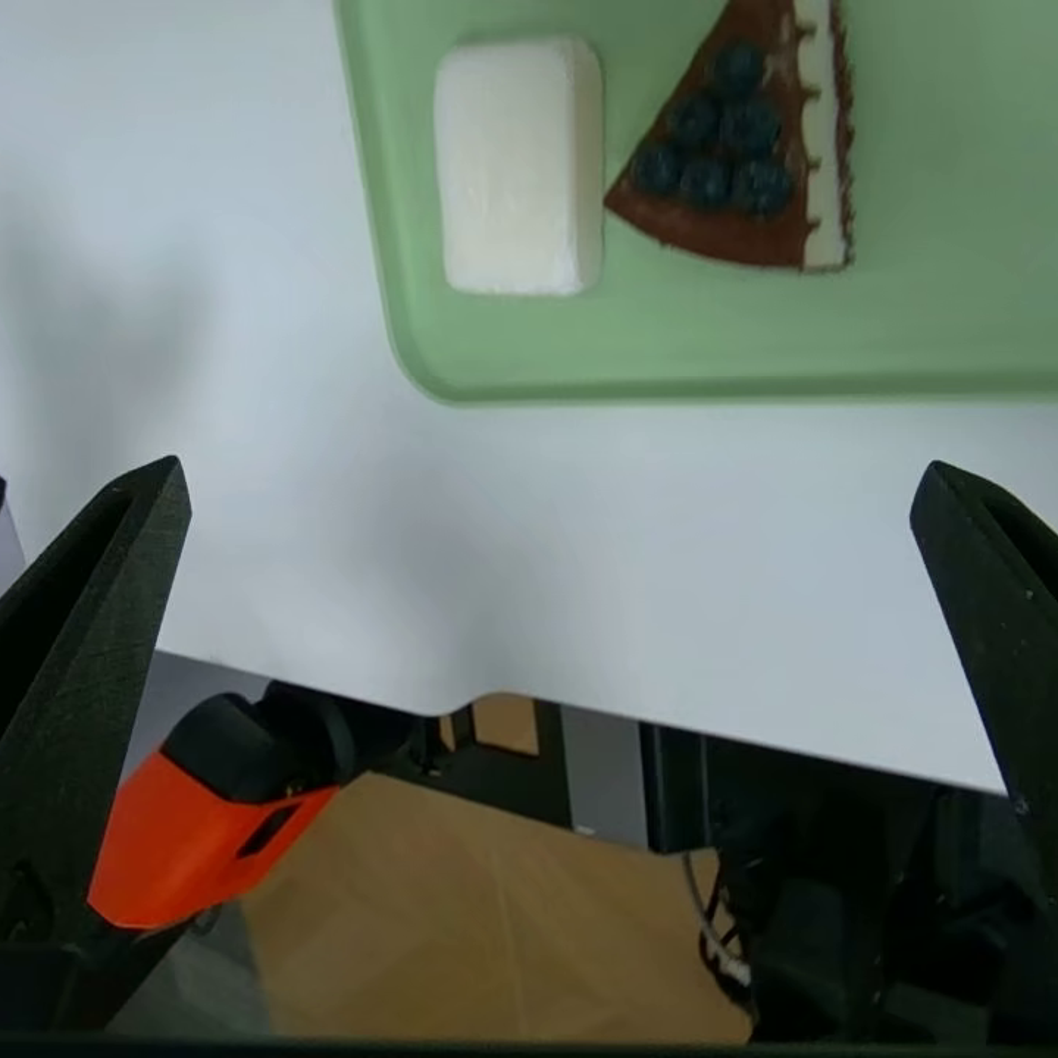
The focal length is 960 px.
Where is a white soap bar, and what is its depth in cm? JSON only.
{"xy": [519, 85], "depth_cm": 32.4}
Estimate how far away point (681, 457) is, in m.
0.364
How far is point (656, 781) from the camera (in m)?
0.557
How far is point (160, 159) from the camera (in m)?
0.490
